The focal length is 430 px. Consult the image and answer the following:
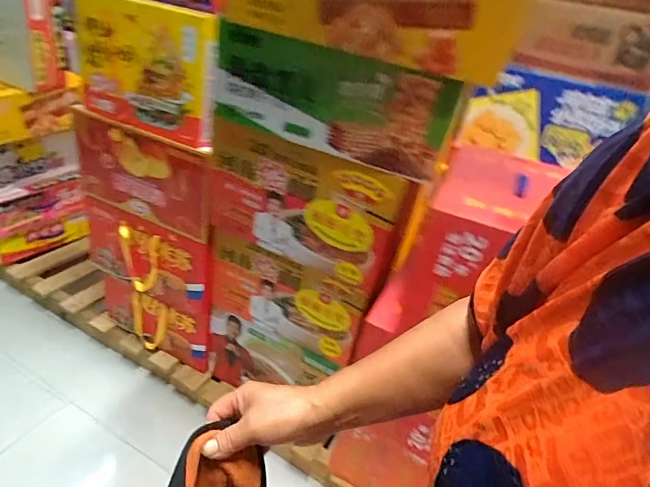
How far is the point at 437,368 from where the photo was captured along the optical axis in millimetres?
404

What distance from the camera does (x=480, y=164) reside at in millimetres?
937

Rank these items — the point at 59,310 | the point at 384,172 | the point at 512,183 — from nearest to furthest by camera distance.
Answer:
the point at 384,172
the point at 512,183
the point at 59,310

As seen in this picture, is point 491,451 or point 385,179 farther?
point 385,179

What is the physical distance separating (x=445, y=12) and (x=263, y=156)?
41.5 centimetres

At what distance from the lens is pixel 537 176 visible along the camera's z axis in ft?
3.096

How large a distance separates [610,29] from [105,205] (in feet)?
4.978

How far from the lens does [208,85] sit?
926mm

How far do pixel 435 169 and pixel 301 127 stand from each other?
25.6cm

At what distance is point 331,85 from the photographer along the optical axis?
74.4cm

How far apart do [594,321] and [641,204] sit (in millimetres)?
61

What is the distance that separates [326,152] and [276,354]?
661mm

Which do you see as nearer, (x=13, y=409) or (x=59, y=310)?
(x=13, y=409)

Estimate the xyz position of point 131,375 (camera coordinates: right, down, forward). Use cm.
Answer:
(-70.0, 47.6, 153.1)

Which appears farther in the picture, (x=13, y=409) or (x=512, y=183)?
(x=13, y=409)

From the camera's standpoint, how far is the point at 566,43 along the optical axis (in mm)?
1284

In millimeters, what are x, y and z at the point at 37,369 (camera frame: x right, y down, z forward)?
(-950, 417, 1393)

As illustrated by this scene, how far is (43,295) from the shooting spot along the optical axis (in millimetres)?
1575

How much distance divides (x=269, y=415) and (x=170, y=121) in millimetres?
807

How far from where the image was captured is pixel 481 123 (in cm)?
145.4

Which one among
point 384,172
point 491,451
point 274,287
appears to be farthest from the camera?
point 274,287

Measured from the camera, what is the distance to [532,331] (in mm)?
249

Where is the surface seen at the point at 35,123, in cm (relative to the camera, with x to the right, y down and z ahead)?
(-97.7, -40.4, 142.5)
